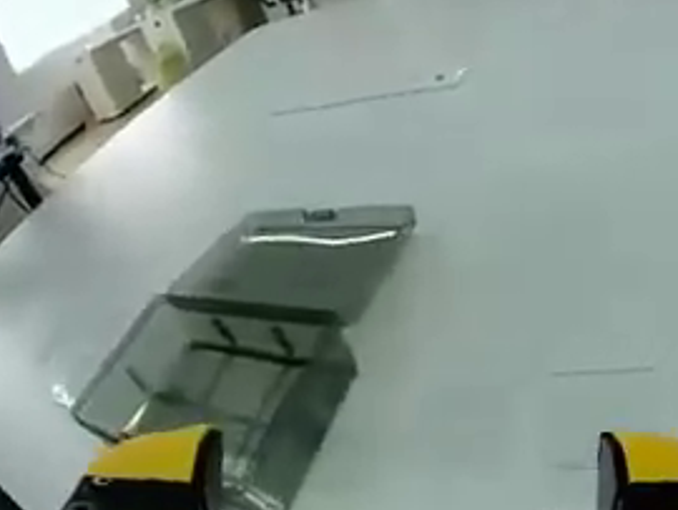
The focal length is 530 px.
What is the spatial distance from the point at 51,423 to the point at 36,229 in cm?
50.6

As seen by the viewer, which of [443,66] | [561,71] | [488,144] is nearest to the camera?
[488,144]

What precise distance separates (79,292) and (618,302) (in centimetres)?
52.7

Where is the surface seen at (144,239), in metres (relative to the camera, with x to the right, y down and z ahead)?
(-0.222, -0.014, 0.579)

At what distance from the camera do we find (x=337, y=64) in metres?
0.809

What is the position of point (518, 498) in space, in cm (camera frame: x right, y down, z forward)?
(7.9, 11.4, 21.7)

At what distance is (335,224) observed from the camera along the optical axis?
41.2cm

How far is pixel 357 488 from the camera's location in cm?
25.6

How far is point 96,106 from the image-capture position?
461.2 centimetres

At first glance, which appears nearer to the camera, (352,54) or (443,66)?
(443,66)

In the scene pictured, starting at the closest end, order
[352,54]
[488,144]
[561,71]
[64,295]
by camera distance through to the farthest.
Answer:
1. [488,144]
2. [561,71]
3. [64,295]
4. [352,54]

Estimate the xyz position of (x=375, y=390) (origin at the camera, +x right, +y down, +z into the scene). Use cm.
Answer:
(2.0, 7.9, 30.2)

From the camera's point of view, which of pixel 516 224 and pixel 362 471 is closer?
pixel 362 471

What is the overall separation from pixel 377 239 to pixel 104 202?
52.7 cm

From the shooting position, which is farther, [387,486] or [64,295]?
[64,295]

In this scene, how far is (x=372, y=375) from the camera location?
0.311m

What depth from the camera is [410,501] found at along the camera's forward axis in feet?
0.784

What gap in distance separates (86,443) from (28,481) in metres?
0.068

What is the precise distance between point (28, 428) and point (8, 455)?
1.31 inches

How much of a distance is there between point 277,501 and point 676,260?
0.265m

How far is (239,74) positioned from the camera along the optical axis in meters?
0.997

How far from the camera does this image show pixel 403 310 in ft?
1.121

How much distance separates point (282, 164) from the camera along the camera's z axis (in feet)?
1.920
